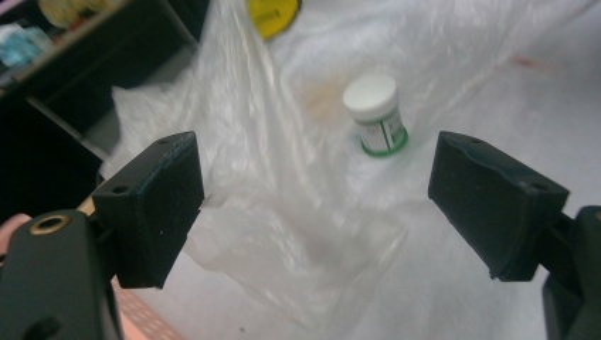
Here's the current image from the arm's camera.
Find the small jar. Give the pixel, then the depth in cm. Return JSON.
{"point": [374, 112], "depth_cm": 22.0}
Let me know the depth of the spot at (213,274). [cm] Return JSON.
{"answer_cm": 24.5}
